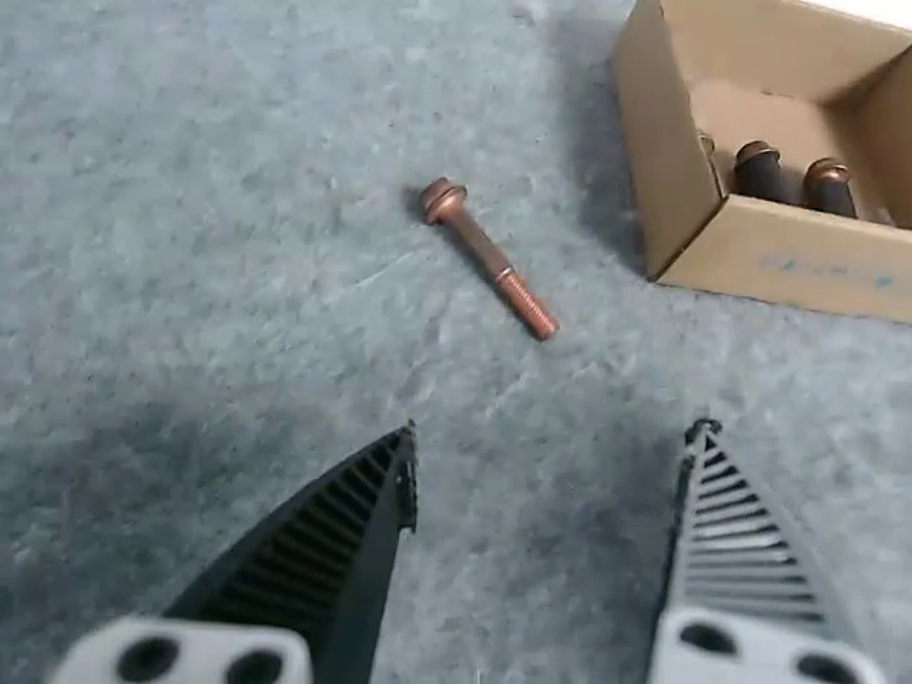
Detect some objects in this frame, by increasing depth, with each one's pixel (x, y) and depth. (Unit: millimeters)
1. copper bolt: [442, 201]; 252 mm
2. copper bolt: [757, 147]; 309 mm
3. copper bolt: [828, 167]; 316 mm
4. cardboard box: [698, 80]; 359 mm

